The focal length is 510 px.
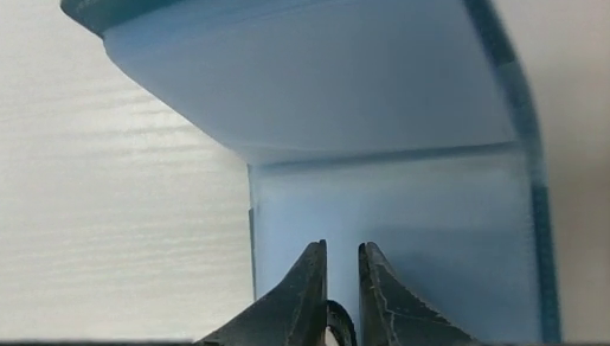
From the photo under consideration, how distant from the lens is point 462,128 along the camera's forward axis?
0.449ft

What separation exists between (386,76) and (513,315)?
0.272ft

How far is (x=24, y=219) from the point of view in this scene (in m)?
0.201

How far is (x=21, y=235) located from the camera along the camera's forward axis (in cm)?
20.0

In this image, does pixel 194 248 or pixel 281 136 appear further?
pixel 194 248

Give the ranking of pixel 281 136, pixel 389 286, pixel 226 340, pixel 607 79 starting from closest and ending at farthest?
1. pixel 226 340
2. pixel 389 286
3. pixel 281 136
4. pixel 607 79

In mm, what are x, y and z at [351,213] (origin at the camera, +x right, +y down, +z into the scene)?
(16, 14, 168)

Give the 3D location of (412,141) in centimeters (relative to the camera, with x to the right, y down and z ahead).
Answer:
(3.1, -0.9, 14.6)

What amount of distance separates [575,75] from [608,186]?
0.149ft

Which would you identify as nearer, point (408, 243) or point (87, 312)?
point (408, 243)

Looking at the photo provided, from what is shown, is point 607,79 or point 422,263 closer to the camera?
point 422,263

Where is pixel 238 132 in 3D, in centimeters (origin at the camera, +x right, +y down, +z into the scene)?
(-2.0, -1.2, 16.0)

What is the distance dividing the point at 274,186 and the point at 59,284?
0.291 ft

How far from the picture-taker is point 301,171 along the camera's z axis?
177 mm

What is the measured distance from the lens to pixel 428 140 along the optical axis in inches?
5.67

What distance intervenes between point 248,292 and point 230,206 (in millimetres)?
33

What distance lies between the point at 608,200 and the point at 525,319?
7.1 cm

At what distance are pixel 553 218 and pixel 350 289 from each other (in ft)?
0.274

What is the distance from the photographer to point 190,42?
5.00 inches

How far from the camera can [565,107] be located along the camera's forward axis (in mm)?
192

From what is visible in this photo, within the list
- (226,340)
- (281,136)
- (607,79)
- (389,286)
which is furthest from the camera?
(607,79)

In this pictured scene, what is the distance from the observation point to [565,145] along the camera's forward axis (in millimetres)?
190

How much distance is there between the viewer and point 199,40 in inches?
4.93
